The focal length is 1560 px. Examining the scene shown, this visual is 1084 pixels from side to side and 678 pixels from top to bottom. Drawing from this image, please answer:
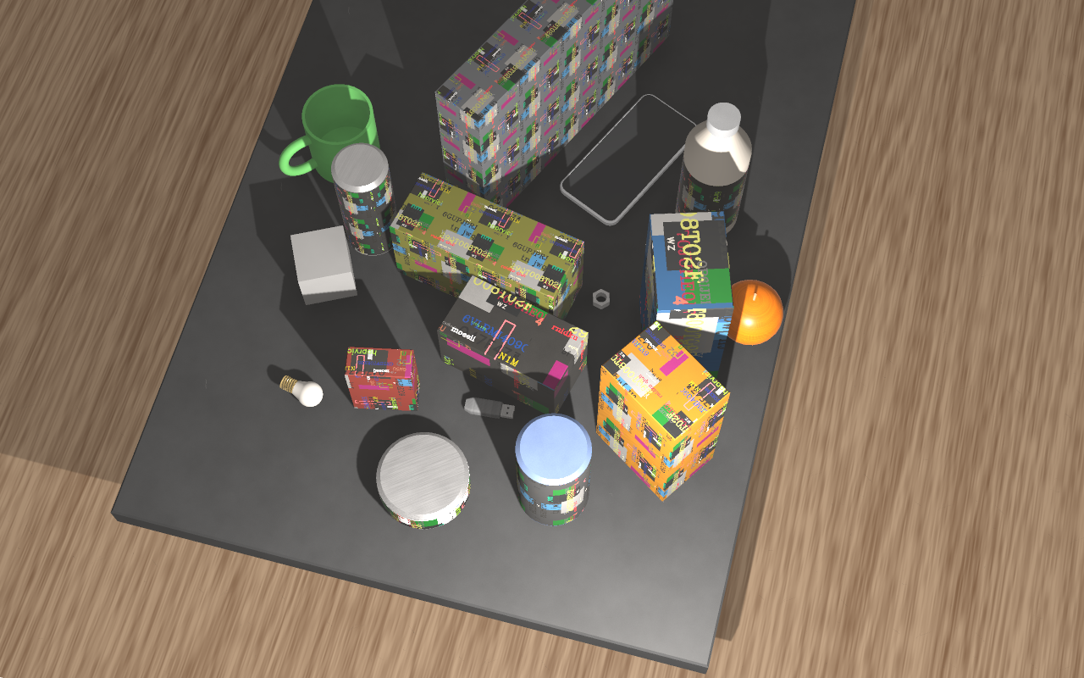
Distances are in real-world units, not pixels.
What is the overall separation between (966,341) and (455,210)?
1156mm

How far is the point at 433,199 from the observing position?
1474mm

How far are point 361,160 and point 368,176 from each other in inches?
0.74

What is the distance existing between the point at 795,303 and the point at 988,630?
21.91 inches

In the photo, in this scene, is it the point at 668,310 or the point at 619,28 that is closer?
the point at 668,310

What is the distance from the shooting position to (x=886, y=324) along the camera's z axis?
2.375 m

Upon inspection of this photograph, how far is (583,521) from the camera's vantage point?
4.731 feet

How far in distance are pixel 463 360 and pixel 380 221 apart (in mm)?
156

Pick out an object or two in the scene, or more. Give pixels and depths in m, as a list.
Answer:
- can [423,480]: 1.422 m

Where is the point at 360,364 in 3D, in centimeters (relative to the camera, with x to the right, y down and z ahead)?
(-16.5, 2.3, 141.9)

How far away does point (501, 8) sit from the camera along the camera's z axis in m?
1.678

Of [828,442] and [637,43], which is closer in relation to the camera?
[637,43]

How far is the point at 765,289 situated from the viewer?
1.479 m

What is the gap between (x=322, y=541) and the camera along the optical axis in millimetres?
1435

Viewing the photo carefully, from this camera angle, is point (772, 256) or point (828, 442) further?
point (828, 442)

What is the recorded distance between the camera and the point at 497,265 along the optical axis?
1445mm

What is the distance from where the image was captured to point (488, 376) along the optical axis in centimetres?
147.9

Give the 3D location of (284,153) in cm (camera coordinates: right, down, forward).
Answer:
(-25.2, -18.1, 153.2)
